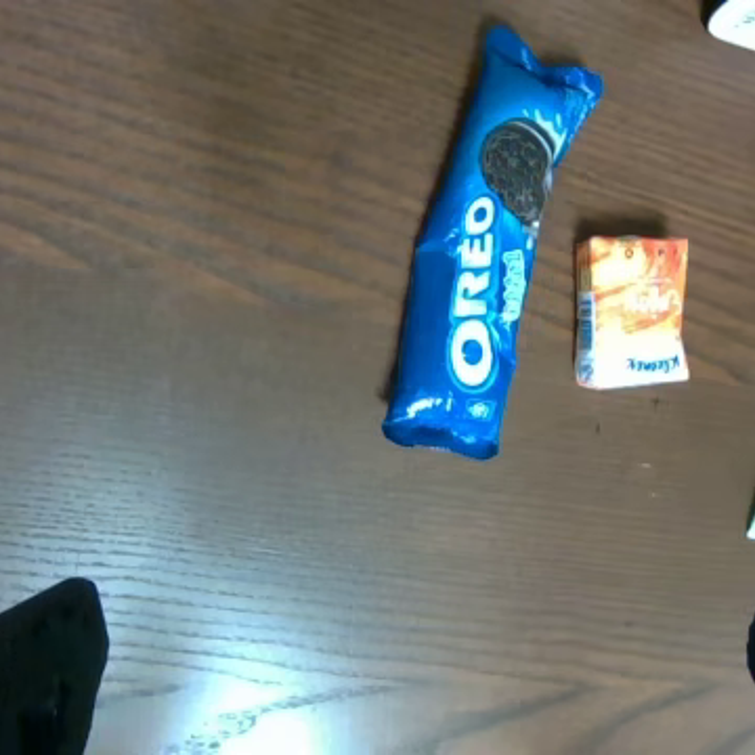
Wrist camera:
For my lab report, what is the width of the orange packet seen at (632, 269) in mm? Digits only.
52
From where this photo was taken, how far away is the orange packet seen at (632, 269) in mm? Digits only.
331
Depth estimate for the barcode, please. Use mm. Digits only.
338
